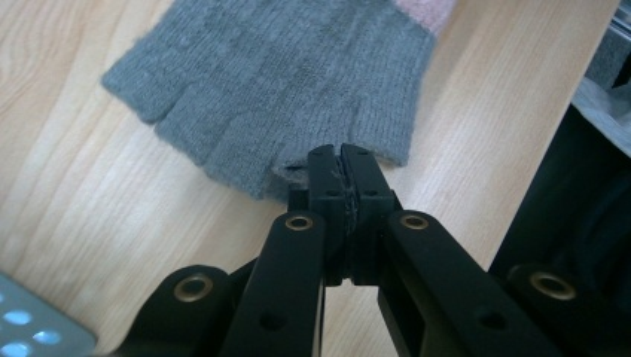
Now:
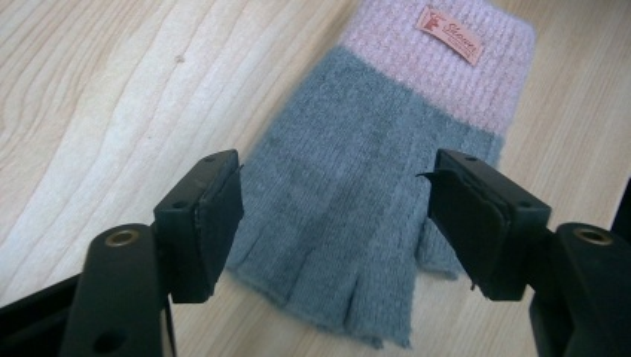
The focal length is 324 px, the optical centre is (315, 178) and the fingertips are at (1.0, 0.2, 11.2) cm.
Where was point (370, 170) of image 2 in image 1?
[308, 38]
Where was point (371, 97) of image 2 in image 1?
out of view
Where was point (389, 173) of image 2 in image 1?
[327, 45]
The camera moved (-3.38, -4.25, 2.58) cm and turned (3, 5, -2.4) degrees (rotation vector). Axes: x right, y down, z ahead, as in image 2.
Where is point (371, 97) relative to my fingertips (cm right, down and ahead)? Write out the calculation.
In image 1: out of view, so can't triangulate
Depth by eye ≈ 15.2 cm
Right of the camera = (x - centre x) · depth / focal length = (371 - 315) · 15.2 / 324 = 2.6 cm
Down from the camera = (y - centre y) · depth / focal length = (97 - 178) · 15.2 / 324 = -3.8 cm
From the fingertips = (right, down, depth) - fingertips = (2.6, -3.8, 15.2) - (1.0, 0.2, 11.2) = (1.6, -4.0, 4.0) cm
Between the fingers? no
